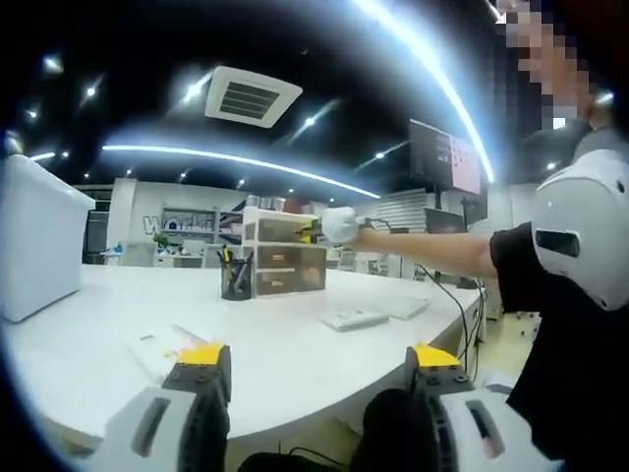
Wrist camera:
[request] Tell me the distance between the camera and pixel <206, 199>. In feet, please. Digits only.
[reply] 16
[request] Which of these two is further from the camera: pixel <187, 235>, pixel <347, 107>?
[reply] pixel <187, 235>
[request] Are the camera and pixel <291, 424> more than 0.8 ft apart? Reply YES or NO.
[reply] NO
[request] Tell me the distance between the camera and pixel <248, 134>. In feet, please. Digits only.
[reply] 10
[request] Determine the distance from pixel <206, 199> to pixel <362, 170>. In feet, please. Digits only.
[reply] 13
[request] Please report the distance between the lens and pixel <178, 143>. In feet, please. Digits only.
[reply] 9
[request] quick q: pixel <362, 170> under 20 ft from the cam? Reply YES or NO.
[reply] YES
[request] how far is pixel <347, 107> from pixel <248, 134> in real life
In feet, please. Digits only.
[reply] 5
